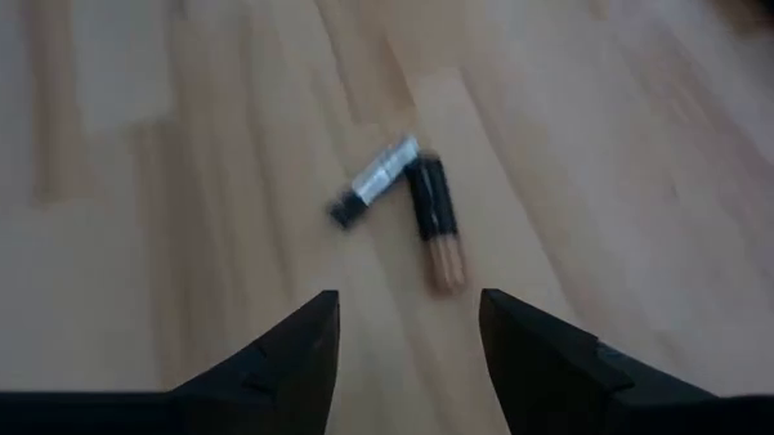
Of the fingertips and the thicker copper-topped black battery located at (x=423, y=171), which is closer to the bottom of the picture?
the fingertips
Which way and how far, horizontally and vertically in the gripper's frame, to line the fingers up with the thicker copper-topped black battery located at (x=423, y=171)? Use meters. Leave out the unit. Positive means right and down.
(0.011, -0.023)
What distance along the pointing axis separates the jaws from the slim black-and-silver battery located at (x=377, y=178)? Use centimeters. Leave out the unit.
5.7
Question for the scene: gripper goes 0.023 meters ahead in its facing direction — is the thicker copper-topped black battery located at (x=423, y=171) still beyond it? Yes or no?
yes
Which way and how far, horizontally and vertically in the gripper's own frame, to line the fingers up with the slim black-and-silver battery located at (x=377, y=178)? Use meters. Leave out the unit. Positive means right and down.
(-0.006, -0.020)
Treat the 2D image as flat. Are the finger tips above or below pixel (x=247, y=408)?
above
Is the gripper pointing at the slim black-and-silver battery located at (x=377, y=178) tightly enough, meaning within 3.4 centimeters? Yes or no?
yes
